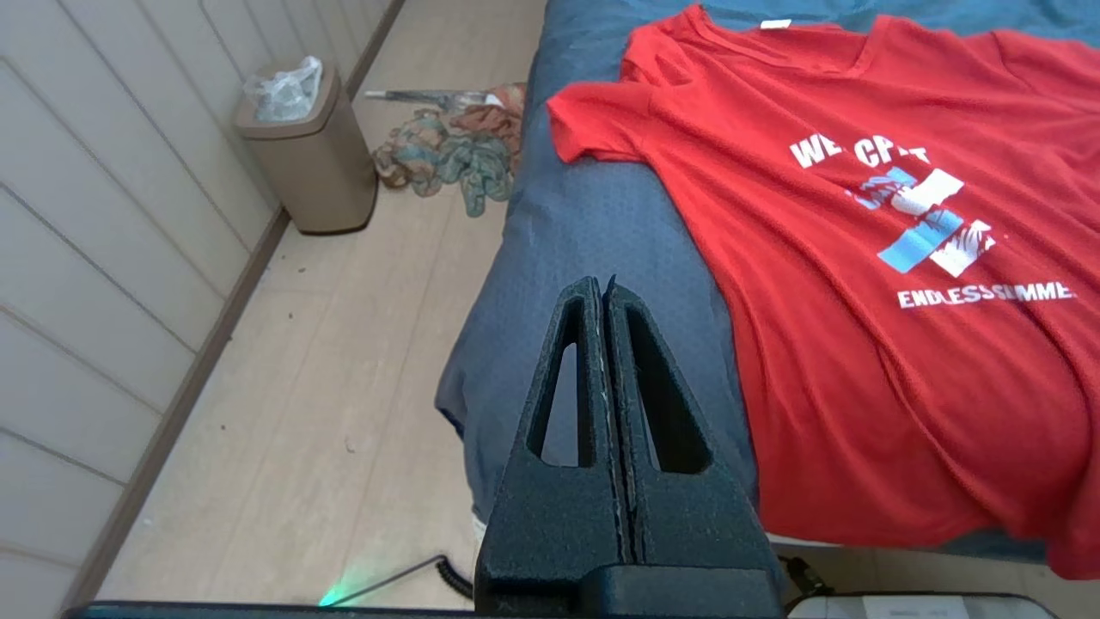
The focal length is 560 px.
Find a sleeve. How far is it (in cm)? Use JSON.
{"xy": [597, 110], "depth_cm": 50.2}
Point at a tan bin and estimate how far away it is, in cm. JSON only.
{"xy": [311, 151], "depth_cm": 111.2}
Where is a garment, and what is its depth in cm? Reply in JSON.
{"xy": [872, 160], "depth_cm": 44.9}
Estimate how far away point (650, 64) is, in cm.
52.5
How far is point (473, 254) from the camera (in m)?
1.296
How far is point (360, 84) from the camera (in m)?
1.609
